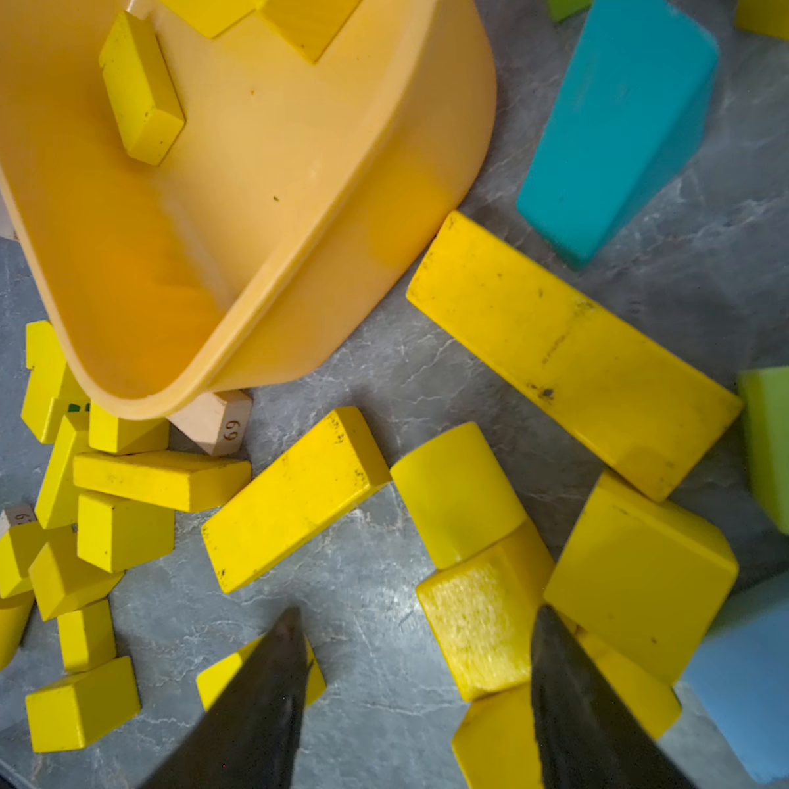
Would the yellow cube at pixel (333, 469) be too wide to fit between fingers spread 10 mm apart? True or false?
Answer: True.
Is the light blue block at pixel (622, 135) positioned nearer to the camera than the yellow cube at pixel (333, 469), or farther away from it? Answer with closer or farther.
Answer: Closer.
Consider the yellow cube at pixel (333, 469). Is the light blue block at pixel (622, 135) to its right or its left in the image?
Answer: Right.
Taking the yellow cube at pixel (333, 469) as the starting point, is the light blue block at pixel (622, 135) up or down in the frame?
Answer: Up.
